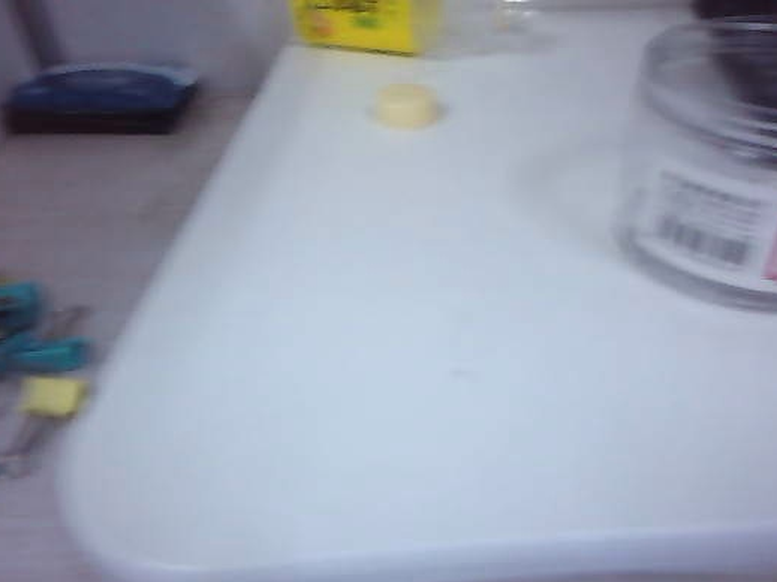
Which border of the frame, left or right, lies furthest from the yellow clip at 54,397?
right
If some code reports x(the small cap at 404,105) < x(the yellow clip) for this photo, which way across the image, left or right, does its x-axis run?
left
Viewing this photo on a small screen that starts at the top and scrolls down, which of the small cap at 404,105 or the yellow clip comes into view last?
the yellow clip
